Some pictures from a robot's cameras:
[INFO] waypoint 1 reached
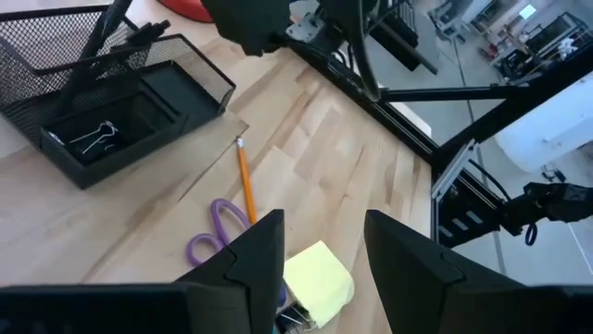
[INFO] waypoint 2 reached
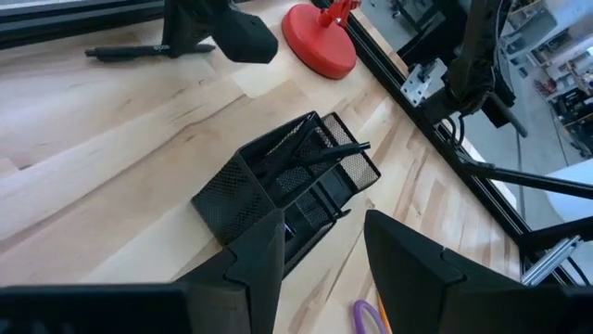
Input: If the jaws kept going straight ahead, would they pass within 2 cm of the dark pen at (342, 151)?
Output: no
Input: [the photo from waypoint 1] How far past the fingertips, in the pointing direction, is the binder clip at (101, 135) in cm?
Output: 19.9
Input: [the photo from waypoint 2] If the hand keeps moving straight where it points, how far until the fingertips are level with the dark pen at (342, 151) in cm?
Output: 16.9
